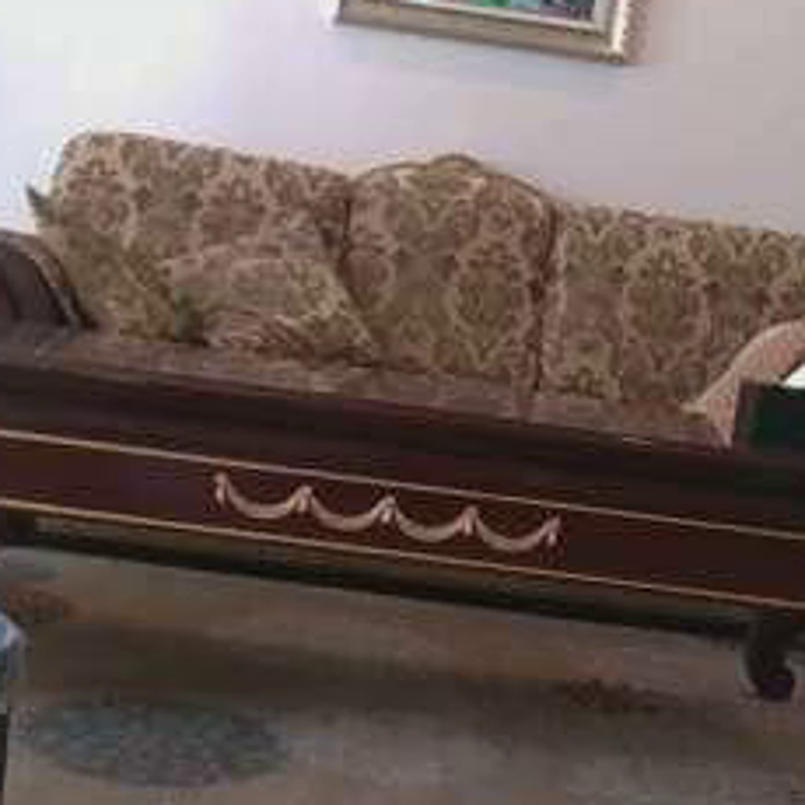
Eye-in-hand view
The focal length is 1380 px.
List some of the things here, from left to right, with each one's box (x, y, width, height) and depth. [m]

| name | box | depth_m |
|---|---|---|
| floral cushion | [28, 189, 172, 151] | 3.029 |
| floral cushion | [46, 133, 304, 129] | 3.431 |
| floral cushion | [161, 231, 217, 133] | 3.251 |
| floral cushion | [336, 154, 217, 234] | 3.477 |

